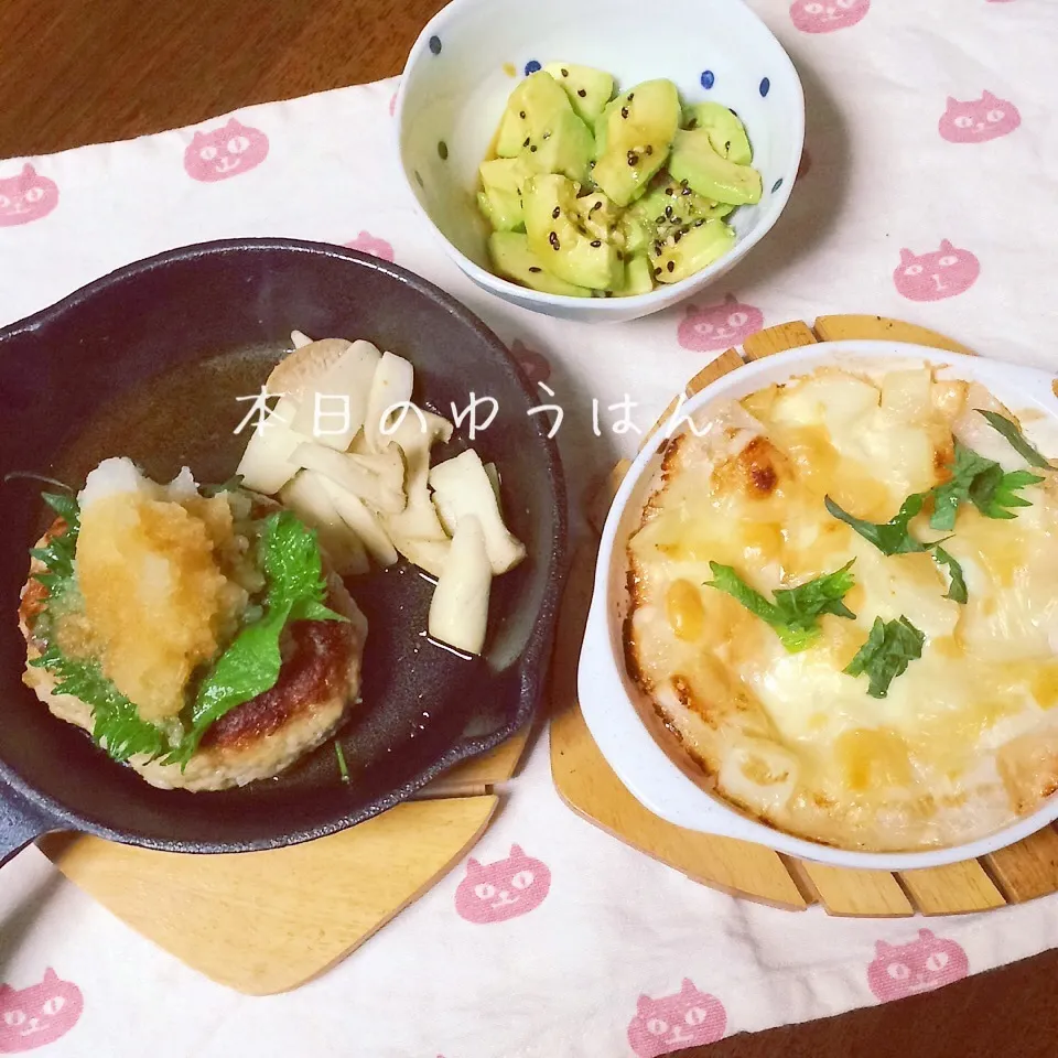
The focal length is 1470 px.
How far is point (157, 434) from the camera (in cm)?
46.1
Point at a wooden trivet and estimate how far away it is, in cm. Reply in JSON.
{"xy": [291, 884], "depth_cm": 42.1}
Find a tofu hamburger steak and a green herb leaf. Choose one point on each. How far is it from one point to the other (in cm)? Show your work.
Tofu hamburger steak: pixel (187, 627), depth ~ 38.9 cm
Green herb leaf: pixel (87, 671), depth ~ 40.4 cm
Offset across the image ~ 3.4 cm
Depth offset = 40.4 - 38.9 = 1.5 cm
Straight-line distance = sqrt(offset across the image**2 + depth offset**2) = sqrt(3.4**2 + 1.5**2) = 3.7 cm
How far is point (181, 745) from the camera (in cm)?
40.1
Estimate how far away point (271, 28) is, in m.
0.486
